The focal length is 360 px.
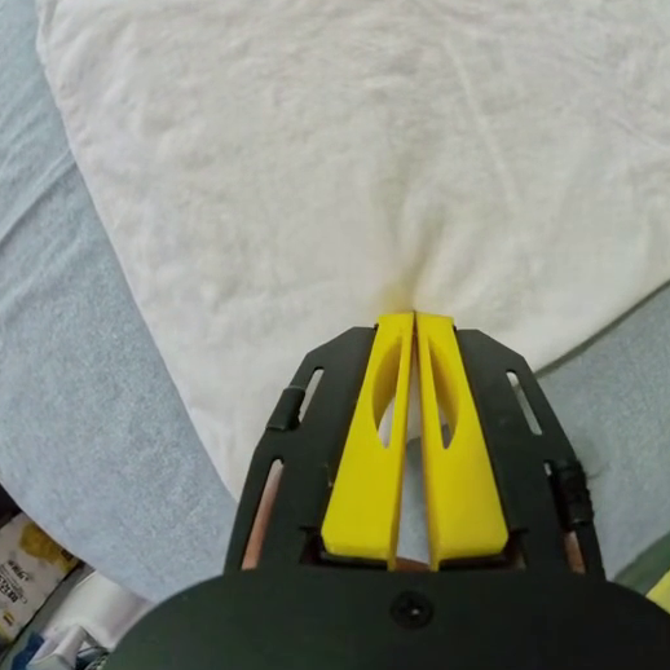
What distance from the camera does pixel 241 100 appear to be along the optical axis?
0.179m

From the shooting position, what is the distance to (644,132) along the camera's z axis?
172 millimetres

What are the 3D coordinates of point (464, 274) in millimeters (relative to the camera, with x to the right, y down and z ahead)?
(71, -34, 190)

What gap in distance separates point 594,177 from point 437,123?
11.0cm

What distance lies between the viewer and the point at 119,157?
0.188 meters

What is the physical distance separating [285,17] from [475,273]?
195 millimetres

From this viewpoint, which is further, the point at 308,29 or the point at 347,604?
the point at 308,29

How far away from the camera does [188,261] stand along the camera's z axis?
19.1cm

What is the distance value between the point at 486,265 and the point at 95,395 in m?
0.259

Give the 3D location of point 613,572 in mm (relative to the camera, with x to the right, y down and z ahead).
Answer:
(244, 229, 225)

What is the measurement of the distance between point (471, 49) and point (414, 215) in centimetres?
12.2

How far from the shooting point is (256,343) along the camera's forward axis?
190 millimetres

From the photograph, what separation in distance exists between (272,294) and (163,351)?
7.3 centimetres

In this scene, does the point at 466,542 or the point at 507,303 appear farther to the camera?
the point at 507,303

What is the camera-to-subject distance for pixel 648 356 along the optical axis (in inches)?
7.88

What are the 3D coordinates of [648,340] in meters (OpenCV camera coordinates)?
(0.227, 0.006, 0.199)

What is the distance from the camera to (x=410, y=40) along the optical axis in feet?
0.568

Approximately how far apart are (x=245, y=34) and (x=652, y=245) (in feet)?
0.982

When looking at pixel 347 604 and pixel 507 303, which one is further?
pixel 507 303

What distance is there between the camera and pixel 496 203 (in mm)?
185

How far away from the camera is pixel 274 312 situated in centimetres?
18.8
